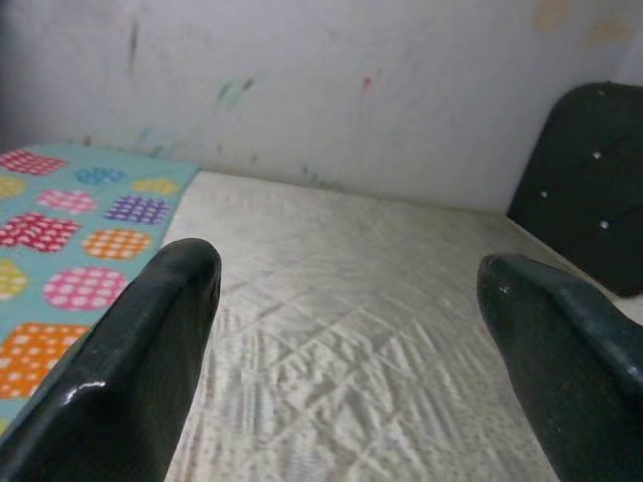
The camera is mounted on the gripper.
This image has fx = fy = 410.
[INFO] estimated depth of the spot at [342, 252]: 1038mm.
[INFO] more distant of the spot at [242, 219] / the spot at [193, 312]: The spot at [242, 219].
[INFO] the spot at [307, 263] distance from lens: 946mm.
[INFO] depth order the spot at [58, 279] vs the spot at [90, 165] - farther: The spot at [90, 165].
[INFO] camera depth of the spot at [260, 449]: 499mm.
